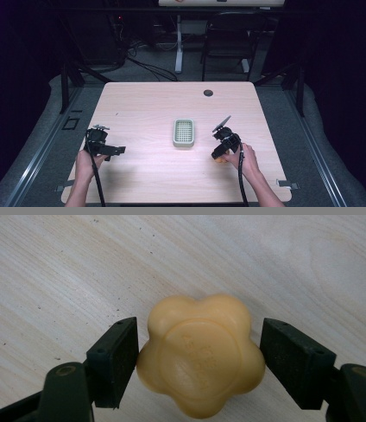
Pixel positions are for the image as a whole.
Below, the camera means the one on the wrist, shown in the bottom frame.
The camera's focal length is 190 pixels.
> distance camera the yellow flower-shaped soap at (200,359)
approximately 2.9 inches
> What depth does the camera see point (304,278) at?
approximately 4.4 inches
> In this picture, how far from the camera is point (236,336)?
approximately 2.9 inches
